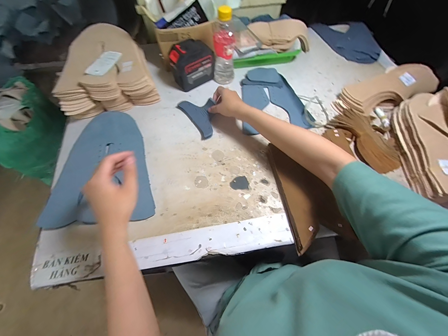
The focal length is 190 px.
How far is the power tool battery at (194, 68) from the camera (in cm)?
56.1
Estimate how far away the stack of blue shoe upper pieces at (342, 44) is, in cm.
69.6
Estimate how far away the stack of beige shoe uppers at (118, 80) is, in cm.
54.9
